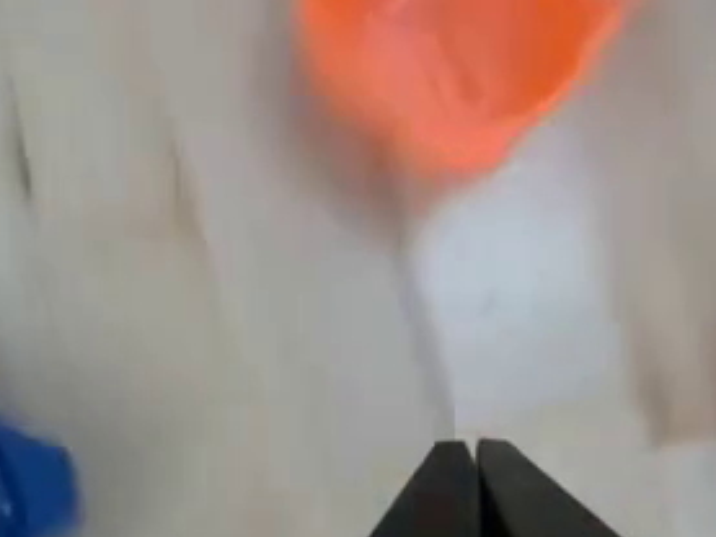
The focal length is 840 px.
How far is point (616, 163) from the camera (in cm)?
18.7
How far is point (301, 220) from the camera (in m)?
0.178
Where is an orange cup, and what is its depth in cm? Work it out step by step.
Location: (461, 1)
Edge pixels: (301, 23), (616, 23)
Apparent size = 616 - 301 = 315 px
Physical size ≈ 7.1 cm
Distance = focal length * physical size / apparent size = 840 * 7.1 / 315 = 18.9 cm
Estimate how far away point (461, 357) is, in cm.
18.2
